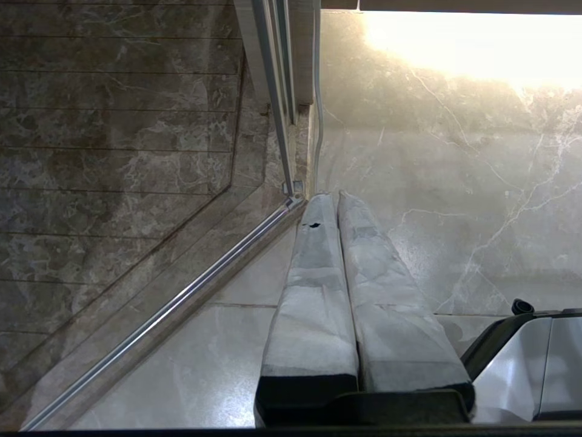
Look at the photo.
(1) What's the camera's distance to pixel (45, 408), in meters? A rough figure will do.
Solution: 0.57 m
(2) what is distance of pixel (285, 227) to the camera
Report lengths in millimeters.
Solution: 658 mm
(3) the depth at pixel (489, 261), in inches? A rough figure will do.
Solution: 25 in
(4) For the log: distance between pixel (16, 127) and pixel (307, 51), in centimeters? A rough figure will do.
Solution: 55 cm
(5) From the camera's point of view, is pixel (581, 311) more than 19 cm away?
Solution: yes
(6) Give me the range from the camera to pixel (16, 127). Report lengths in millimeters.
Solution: 719 mm
